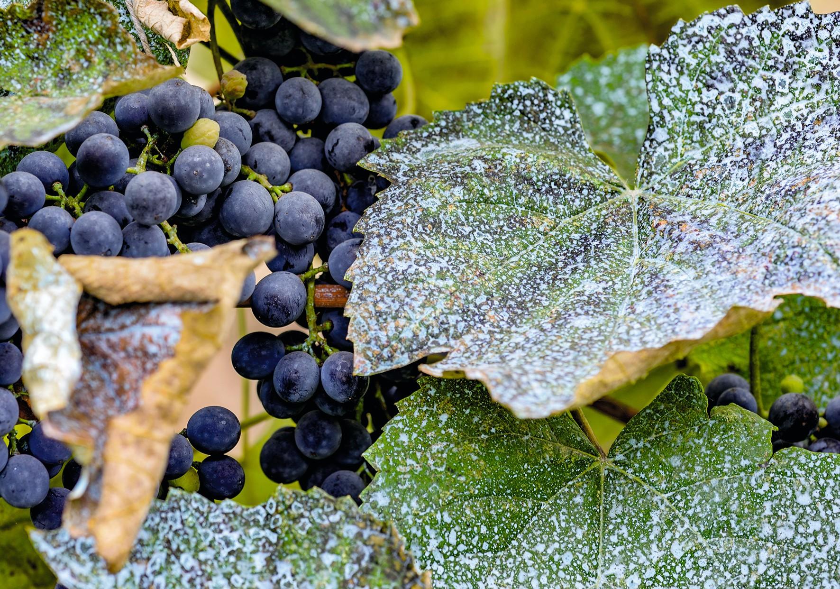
| line length the single round grape located at (282, 457) to the grape leaf located at (244, 546) | 6 cm. |
| viewer distance to the single round grape located at (282, 457) | 31 cm. |
